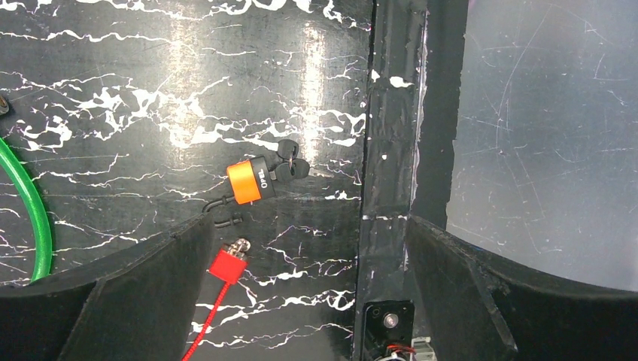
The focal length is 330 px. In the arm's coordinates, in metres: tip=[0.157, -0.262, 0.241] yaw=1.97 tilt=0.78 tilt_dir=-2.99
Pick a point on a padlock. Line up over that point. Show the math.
Padlock: pixel (249, 176)
Where the gripper would land: (264, 177)
Offset right in the image ≈ -0.016 m
Offset up in the image ≈ 0.001 m
Image right, in the arm's axes = (cos(yaw), sin(yaw)) = (cos(1.97), sin(1.97)) = (-0.389, 0.921)
Image up, in the arm's axes = (-sin(yaw), cos(yaw)) = (-0.921, -0.389)
Move = offset right × image right + offset up × image up = -0.016 × (-0.389, 0.921) + 0.001 × (-0.921, -0.389) = (0.005, -0.015) m
Target = tip + move = (0.157, -0.262) + (0.005, -0.015) = (0.162, -0.277) m
Distance to move = √(0.005² + (-0.015)²) = 0.016 m
Already lined up (within 0.02 m)? 0.016 < 0.02, so yes
